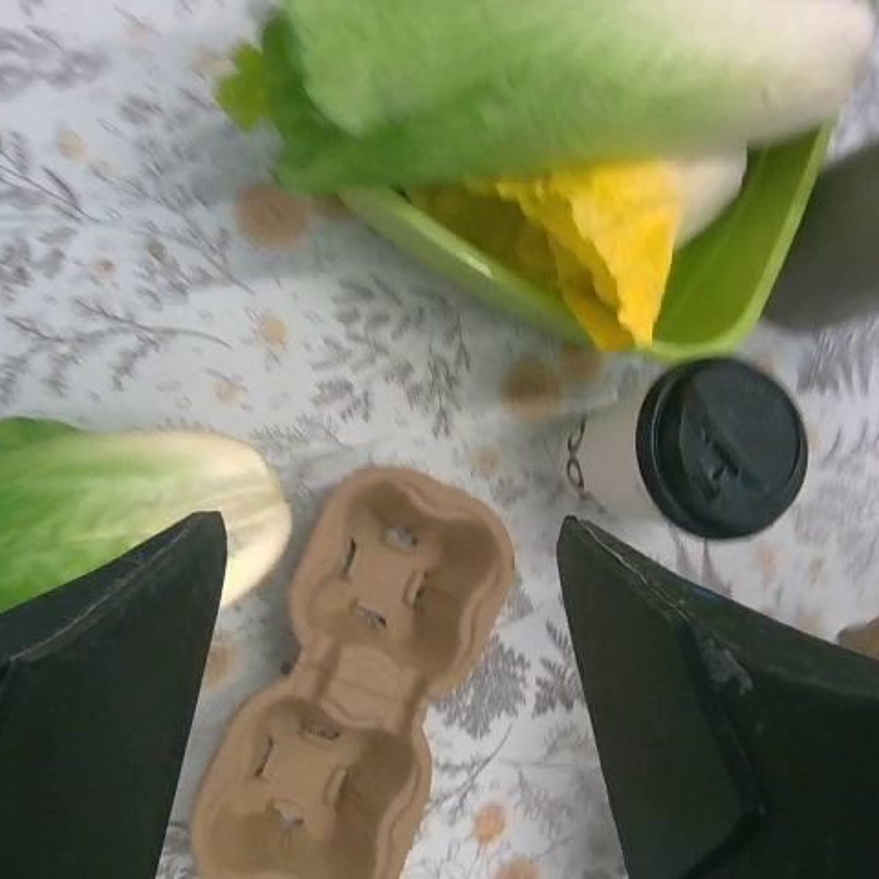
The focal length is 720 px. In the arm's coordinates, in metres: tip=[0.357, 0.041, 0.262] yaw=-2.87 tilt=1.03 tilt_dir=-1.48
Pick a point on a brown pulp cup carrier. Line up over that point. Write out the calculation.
Brown pulp cup carrier: pixel (312, 792)
Going straight down, the gripper lands at: (278, 536)
Error right in the image: about 0.029 m
Error up in the image: about -0.132 m
Image right, in the arm's axes = (cos(yaw), sin(yaw)) = (cos(-2.87), sin(-2.87)) = (-0.963, -0.268)
Image up, in the arm's axes = (-sin(yaw), cos(yaw)) = (0.268, -0.963)
Move = error right * image right + error up * image up = 0.029 * (-0.963, -0.268) + (-0.132) * (0.268, -0.963) = (-0.063, 0.119) m
Goal = tip + move = (0.357, 0.041) + (-0.063, 0.119) = (0.294, 0.160) m
Distance to move = sqrt((-0.063)^2 + 0.119^2) = 0.135 m
Lined up before the move (within 0.02 m)? 0.135 >= 0.02, so no
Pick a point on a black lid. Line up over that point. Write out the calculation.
Black lid: pixel (718, 431)
Going straight down, the gripper lands at: (278, 536)
Error right in the image: about 0.193 m
Error up in the image: about 0.048 m
Image right, in the arm's axes = (cos(yaw), sin(yaw)) = (cos(-2.87), sin(-2.87)) = (-0.963, -0.268)
Image up, in the arm's axes = (-sin(yaw), cos(yaw)) = (0.268, -0.963)
Move = error right * image right + error up * image up = 0.193 * (-0.963, -0.268) + 0.048 * (0.268, -0.963) = (-0.173, -0.098) m
Goal = tip + move = (0.357, 0.041) + (-0.173, -0.098) = (0.184, -0.057) m
Distance to move = sqrt((-0.173)^2 + (-0.098)^2) = 0.199 m
Lined up before the move (within 0.02 m)? 0.199 >= 0.02, so no
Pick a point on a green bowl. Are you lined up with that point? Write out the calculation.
Green bowl: pixel (724, 275)
Going straight down, the gripper lands at: (278, 536)
Error right in the image: about 0.260 m
Error up in the image: about 0.154 m
Image right, in the arm's axes = (cos(yaw), sin(yaw)) = (cos(-2.87), sin(-2.87)) = (-0.963, -0.268)
Image up, in the arm's axes = (-sin(yaw), cos(yaw)) = (0.268, -0.963)
Move = error right * image right + error up * image up = 0.260 * (-0.963, -0.268) + 0.154 * (0.268, -0.963) = (-0.209, -0.218) m
Goal = tip + move = (0.357, 0.041) + (-0.209, -0.218) = (0.148, -0.177) m
Distance to move = sqrt((-0.209)^2 + (-0.218)^2) = 0.302 m
Lined up (within 0.02 m)? 0.302 >= 0.02, so no
